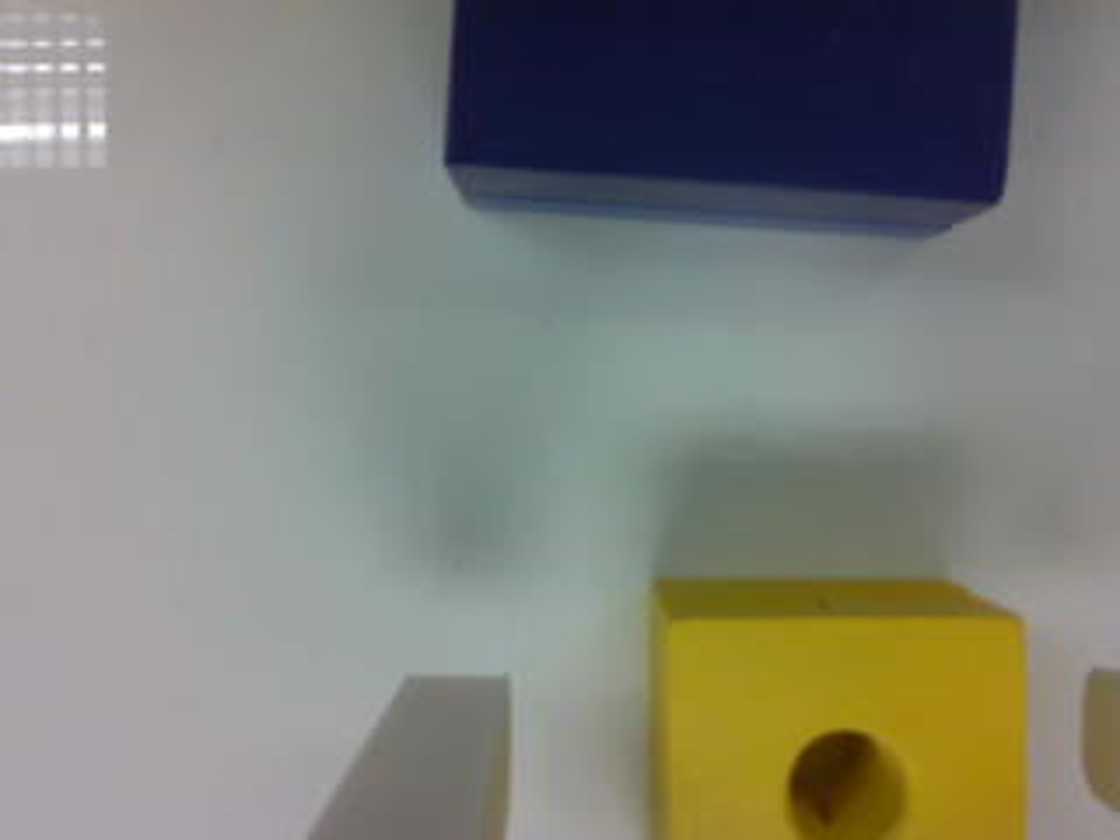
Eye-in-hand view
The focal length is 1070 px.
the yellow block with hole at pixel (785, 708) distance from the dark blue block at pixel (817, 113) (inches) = 3.3
